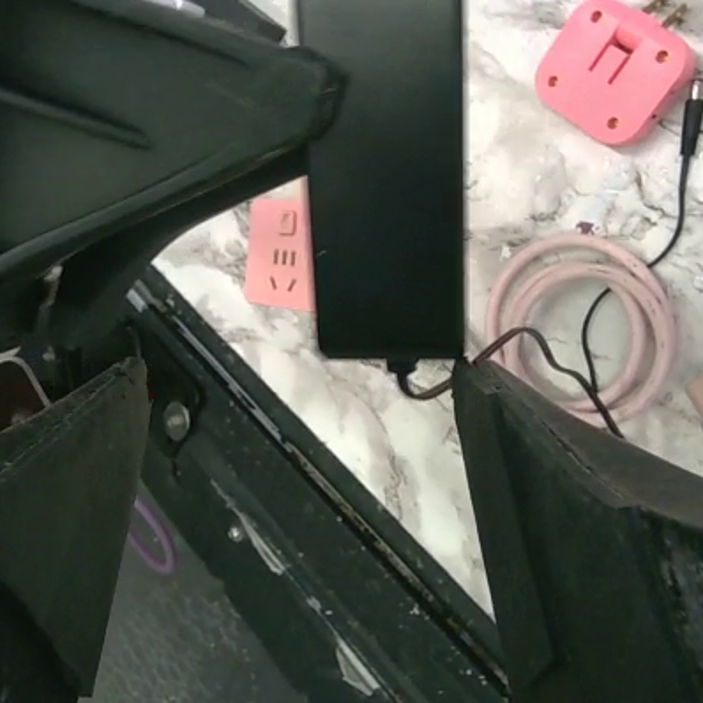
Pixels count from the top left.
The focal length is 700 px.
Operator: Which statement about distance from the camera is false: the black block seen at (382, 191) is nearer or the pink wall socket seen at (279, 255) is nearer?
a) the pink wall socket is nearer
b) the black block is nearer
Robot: a) the pink wall socket is nearer
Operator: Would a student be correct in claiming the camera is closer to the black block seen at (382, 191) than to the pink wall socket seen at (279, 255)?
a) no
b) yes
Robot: b) yes
